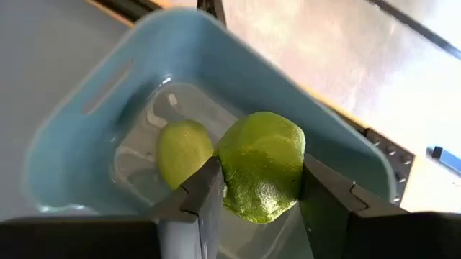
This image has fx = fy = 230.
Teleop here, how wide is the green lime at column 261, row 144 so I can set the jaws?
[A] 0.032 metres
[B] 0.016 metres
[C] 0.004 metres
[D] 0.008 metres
[A]
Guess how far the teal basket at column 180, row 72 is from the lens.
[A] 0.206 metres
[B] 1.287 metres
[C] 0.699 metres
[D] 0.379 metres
[A]
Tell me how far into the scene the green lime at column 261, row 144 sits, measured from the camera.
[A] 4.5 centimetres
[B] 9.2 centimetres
[B]
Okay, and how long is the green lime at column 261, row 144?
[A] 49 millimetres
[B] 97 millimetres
[A]
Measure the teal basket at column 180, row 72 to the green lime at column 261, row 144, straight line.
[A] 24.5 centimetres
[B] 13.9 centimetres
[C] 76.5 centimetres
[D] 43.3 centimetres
[B]
